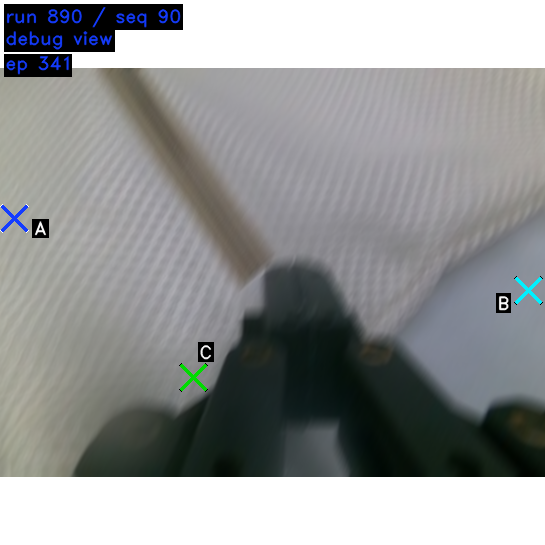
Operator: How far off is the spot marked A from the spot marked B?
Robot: About 16.0 cm
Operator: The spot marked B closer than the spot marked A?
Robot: No
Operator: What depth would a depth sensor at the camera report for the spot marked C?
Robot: About 8.2 cm
